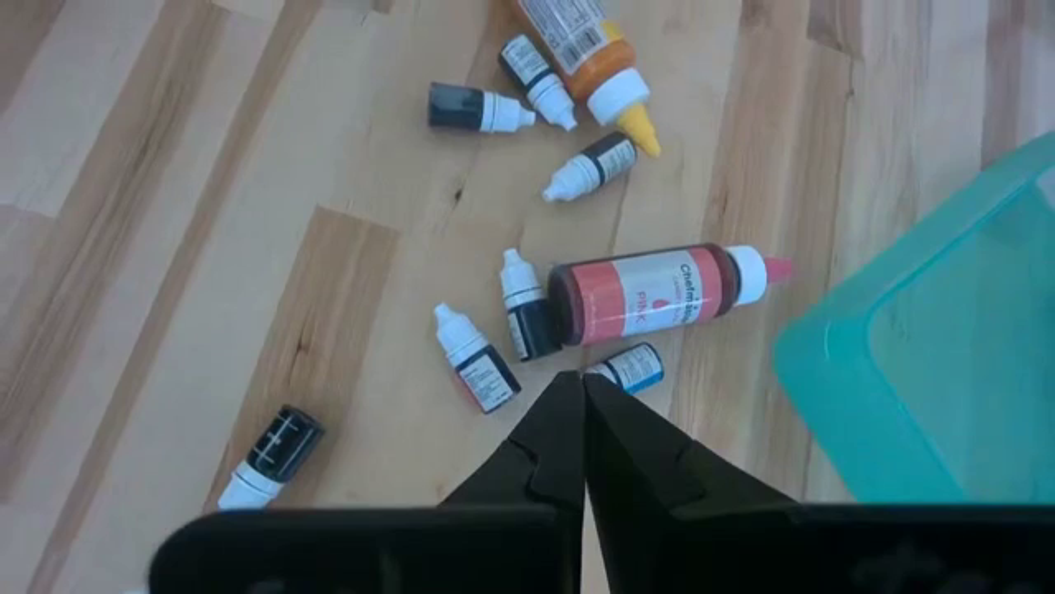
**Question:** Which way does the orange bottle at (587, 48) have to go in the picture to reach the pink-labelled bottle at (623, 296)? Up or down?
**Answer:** down

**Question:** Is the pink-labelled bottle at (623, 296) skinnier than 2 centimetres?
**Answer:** no

